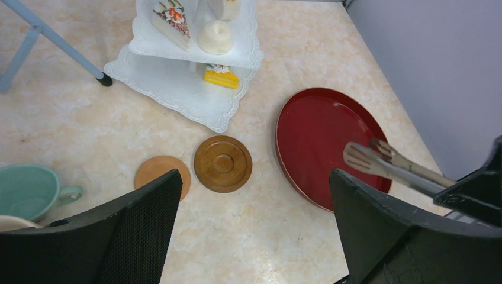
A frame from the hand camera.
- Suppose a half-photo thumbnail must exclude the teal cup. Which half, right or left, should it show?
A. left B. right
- B
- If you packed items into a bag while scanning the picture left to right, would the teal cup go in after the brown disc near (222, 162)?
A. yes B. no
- B
